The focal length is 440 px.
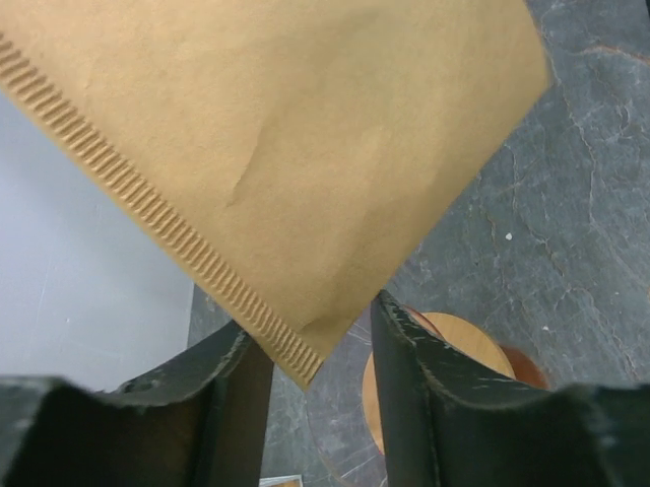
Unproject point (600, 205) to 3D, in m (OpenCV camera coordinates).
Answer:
(0.256, -0.035, 0.402)

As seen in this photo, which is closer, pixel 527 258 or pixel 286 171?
pixel 286 171

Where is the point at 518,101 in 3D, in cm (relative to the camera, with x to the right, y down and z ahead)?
(5.4, -3.9, 12.1)

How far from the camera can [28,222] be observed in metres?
0.613

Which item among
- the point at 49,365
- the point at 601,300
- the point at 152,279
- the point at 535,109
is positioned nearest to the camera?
the point at 601,300

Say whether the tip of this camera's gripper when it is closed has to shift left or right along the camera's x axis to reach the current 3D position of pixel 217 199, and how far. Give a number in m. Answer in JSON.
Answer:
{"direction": "left", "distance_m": 0.024}

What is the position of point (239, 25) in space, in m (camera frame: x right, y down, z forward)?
(-0.019, -0.048, 0.097)

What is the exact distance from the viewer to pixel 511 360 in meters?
0.404

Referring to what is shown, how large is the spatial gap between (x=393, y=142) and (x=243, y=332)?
5.9cm

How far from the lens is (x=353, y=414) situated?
0.515 meters

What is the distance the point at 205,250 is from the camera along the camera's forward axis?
0.329ft

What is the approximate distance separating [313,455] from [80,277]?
0.425 metres

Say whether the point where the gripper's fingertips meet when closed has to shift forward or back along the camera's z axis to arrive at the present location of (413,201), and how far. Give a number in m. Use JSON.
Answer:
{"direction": "back", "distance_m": 0.036}

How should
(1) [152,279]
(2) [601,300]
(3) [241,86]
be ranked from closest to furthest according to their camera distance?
(3) [241,86], (2) [601,300], (1) [152,279]

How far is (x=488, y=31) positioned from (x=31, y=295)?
67.4cm

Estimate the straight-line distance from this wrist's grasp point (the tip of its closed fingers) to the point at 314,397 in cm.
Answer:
44.5

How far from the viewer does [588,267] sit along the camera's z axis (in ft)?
1.301

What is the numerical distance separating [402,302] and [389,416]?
16.32 inches

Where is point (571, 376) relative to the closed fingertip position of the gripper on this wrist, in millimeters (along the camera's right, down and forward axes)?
(219, 100, 235)

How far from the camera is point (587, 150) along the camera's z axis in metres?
0.422

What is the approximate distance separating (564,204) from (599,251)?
0.185 ft

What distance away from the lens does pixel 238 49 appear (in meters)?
0.097

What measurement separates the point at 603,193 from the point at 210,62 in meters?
0.419

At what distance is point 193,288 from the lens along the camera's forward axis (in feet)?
2.602

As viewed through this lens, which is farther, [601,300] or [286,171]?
[601,300]

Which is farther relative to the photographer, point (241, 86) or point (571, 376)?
point (571, 376)

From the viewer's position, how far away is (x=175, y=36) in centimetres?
9.4
